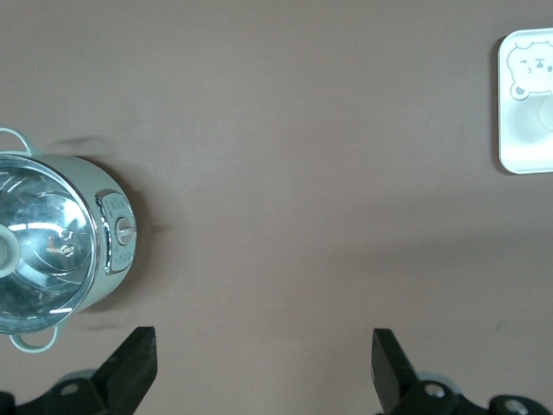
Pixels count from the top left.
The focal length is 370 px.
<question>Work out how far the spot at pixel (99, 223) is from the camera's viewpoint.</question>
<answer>49.5 centimetres</answer>
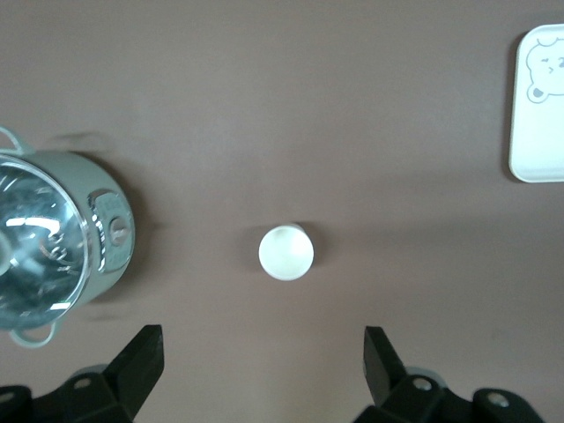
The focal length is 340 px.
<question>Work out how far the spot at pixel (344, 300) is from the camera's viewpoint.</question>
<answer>57.4 centimetres</answer>
